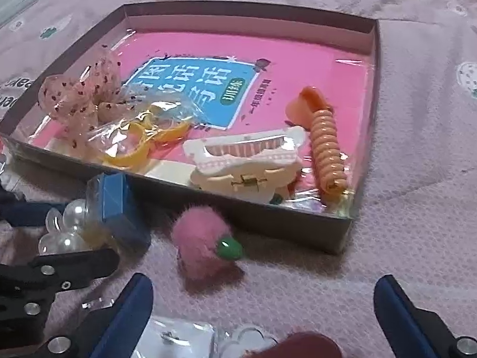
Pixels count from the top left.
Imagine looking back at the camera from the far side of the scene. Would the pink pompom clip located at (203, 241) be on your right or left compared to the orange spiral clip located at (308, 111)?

right

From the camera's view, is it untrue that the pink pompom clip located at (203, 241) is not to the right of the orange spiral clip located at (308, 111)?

no

